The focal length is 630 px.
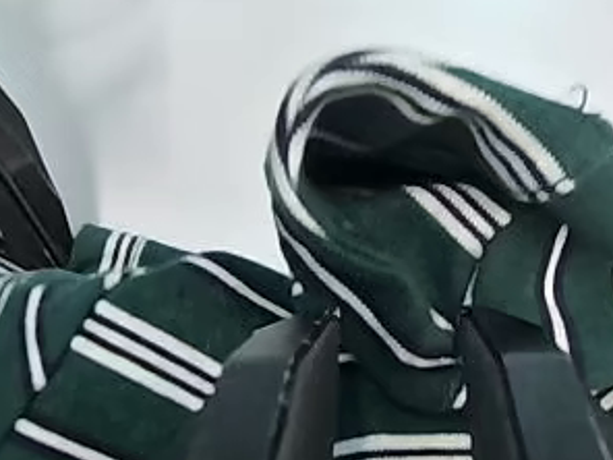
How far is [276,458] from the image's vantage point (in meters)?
0.063

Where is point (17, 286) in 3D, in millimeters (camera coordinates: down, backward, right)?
(14, -157, -67)

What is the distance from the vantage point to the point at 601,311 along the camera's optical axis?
0.117m

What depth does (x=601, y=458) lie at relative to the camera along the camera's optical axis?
0.191 ft

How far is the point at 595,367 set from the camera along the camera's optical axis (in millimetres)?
113

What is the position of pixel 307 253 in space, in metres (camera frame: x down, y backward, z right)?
(0.004, -0.108, 0.000)

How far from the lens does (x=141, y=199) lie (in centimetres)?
22.6

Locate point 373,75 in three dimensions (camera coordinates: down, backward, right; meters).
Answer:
(-0.026, -0.110, 0.012)

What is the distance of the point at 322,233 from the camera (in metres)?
0.107

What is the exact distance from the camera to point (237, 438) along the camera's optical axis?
6.5cm

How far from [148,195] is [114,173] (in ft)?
0.059

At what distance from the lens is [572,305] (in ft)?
0.379

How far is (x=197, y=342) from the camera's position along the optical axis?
0.435 ft
